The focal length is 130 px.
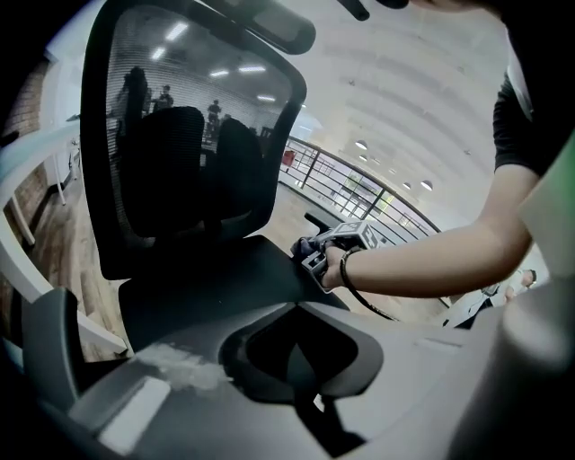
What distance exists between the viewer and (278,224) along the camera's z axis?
1564 mm

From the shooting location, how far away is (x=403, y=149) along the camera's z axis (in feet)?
10.88

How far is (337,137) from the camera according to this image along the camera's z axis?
4233mm

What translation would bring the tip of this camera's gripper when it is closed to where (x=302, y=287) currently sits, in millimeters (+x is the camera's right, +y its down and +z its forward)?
(19, 105, 287)

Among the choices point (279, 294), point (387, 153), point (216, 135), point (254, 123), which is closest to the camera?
point (216, 135)

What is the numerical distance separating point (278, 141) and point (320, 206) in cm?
244.8

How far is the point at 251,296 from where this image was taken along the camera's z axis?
12.22 inches

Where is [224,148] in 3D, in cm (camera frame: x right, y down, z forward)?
(-14.4, -17.9, 23.7)

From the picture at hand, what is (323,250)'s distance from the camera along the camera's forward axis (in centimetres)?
29.3

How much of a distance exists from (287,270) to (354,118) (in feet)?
19.01

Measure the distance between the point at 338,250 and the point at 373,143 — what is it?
5585mm

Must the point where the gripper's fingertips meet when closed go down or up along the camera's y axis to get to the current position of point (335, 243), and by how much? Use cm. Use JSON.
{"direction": "up", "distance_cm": 3.6}

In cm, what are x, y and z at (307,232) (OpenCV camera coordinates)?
(17.9, -3.1, 170.5)

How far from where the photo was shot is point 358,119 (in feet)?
12.00

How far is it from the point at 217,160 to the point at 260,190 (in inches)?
5.99

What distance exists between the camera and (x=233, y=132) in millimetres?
234

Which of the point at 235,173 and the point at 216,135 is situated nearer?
the point at 216,135

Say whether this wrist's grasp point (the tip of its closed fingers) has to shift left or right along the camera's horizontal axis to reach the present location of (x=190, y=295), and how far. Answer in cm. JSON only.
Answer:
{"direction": "left", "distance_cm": 23.6}

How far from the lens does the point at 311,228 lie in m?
1.83

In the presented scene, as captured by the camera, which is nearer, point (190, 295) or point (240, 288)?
point (190, 295)

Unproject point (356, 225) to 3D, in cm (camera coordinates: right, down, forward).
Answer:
(13.8, -2.1, 28.4)

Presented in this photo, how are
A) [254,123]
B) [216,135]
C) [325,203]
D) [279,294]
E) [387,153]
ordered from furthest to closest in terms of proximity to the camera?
[387,153] → [325,203] → [279,294] → [254,123] → [216,135]

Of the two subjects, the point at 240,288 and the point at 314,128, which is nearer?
the point at 240,288

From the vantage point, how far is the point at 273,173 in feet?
1.25

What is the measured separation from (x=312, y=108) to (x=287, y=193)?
360.4 cm

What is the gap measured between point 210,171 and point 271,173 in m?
0.18

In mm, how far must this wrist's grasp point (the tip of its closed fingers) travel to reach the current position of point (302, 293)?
293
